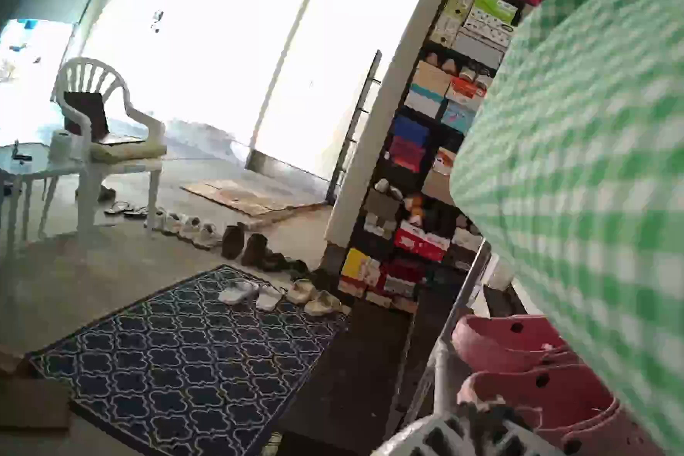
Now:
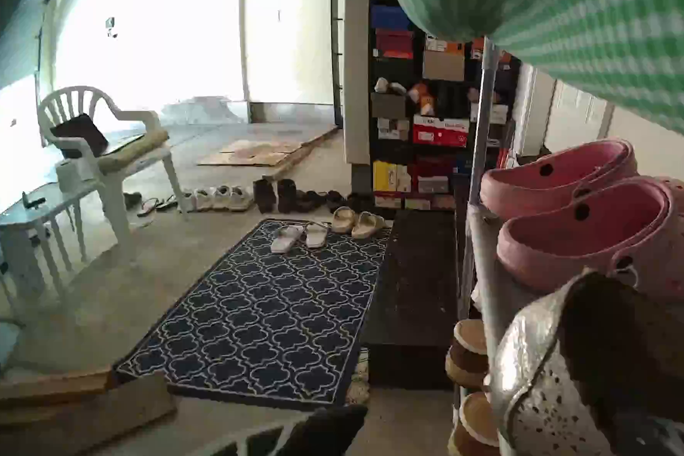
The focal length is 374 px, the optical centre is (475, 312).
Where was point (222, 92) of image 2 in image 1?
[231, 130]
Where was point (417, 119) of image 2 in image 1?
[404, 225]
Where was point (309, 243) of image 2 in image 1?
[259, 303]
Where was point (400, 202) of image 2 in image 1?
[362, 293]
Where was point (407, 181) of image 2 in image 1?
[376, 276]
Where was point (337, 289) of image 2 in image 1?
[270, 359]
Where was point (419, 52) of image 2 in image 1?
[425, 169]
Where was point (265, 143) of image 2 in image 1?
[252, 192]
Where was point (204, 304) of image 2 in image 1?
[132, 329]
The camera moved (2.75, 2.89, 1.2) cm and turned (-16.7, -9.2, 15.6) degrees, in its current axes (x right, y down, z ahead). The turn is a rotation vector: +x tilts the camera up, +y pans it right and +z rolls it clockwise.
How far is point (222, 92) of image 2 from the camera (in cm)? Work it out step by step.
In image 1: (231, 130)
Lens distortion: too large to triangulate
Depth by eye ≈ 382.0 cm
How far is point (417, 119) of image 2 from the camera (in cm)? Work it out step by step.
In image 1: (404, 225)
Lens distortion: small
With the camera's turn undone = (404, 225) rotated by (16.7, 9.2, -15.6) degrees = (422, 120)
Parallax in x = 422 - 417 = 5 px, too small to triangulate
Depth by eye ≈ 180.5 cm
